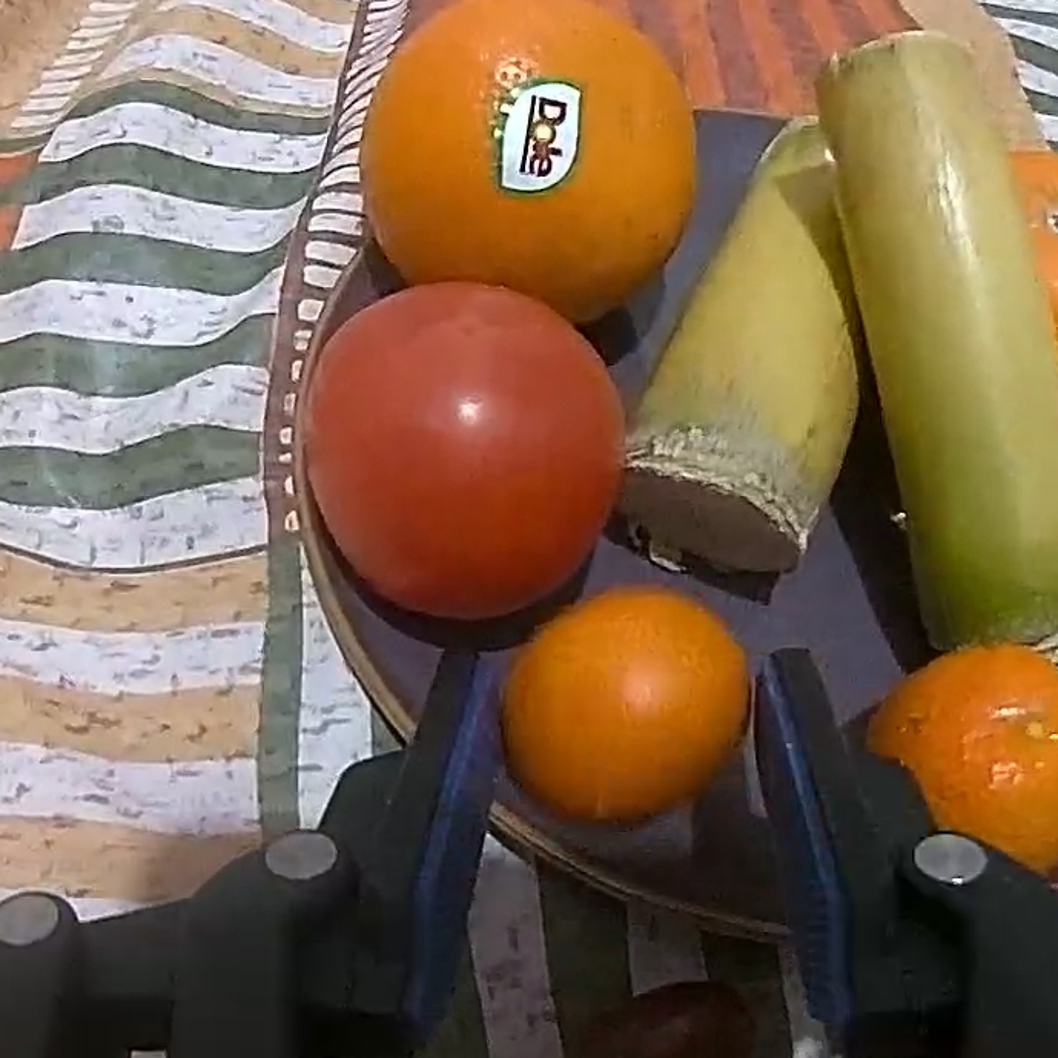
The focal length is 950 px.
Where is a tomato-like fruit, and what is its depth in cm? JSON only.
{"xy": [458, 415], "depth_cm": 12.1}
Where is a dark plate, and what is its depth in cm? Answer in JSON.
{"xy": [705, 859], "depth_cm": 12.6}
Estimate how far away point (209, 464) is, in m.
0.157
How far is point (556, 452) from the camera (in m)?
0.126
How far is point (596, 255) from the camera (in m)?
0.160
